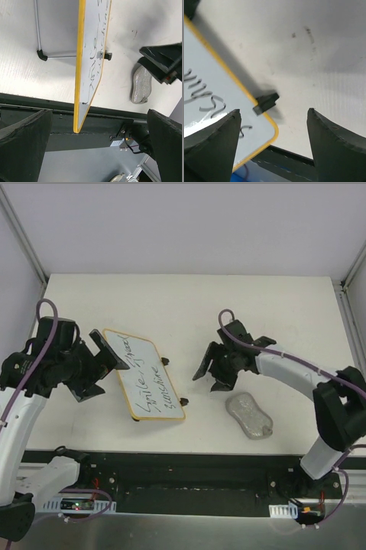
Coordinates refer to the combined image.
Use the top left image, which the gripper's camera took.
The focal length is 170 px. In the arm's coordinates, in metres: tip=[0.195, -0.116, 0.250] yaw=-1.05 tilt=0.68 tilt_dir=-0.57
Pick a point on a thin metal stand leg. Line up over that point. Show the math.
Thin metal stand leg: pixel (62, 57)
Where the gripper would land: (28, 47)
Gap right in the image ≈ 0.064 m
Gap up in the image ≈ -0.032 m
Image right, in the arm's axes = (cos(yaw), sin(yaw)) = (cos(-1.05), sin(-1.05)) = (0.498, -0.867)
Image up, in the arm's axes = (-sin(yaw), cos(yaw)) = (0.867, 0.498)
Move = gap right × image right + gap up × image up = 0.064 × (0.498, -0.867) + (-0.032) × (0.867, 0.498) = (0.004, -0.071) m
Goal = tip + move = (0.195, -0.116) + (0.004, -0.071) = (0.199, -0.187) m
Distance to move = √(0.004² + (-0.071)²) = 0.071 m
Lined up before the move (within 0.02 m)? 0.071 ≥ 0.02, so no
